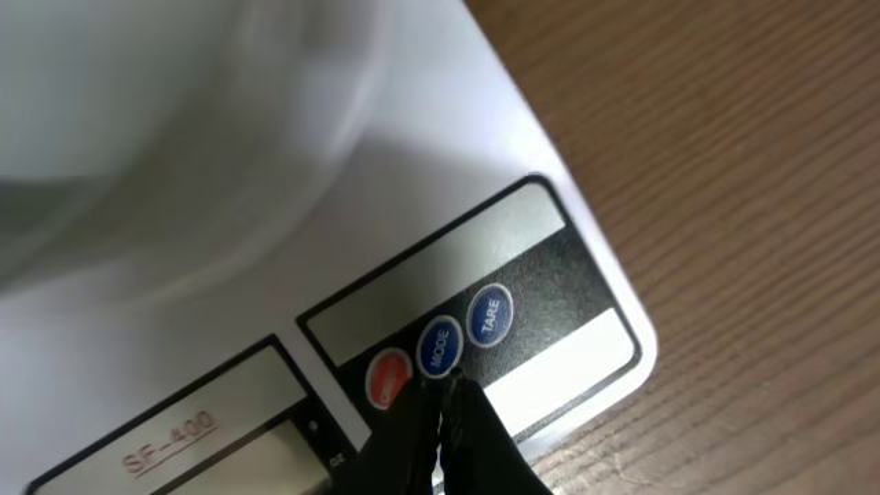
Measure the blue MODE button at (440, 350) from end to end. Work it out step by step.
Real span ≈ 1.5 cm
Opposite edges: (440, 316), (440, 377)
Apparent span = 377 − 316 = 61 px
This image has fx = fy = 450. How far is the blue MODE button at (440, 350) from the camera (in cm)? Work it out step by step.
Distance from the camera = focal length × real span ÷ apparent span = 450 × 1.5 ÷ 61 = 11.1 cm
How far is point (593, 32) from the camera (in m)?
0.13
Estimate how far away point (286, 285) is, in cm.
10.4
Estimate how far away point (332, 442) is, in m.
0.11
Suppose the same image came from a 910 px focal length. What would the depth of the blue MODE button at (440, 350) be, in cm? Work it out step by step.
Distance from the camera = focal length × real span ÷ apparent span = 910 × 1.5 ÷ 61 = 22.4 cm
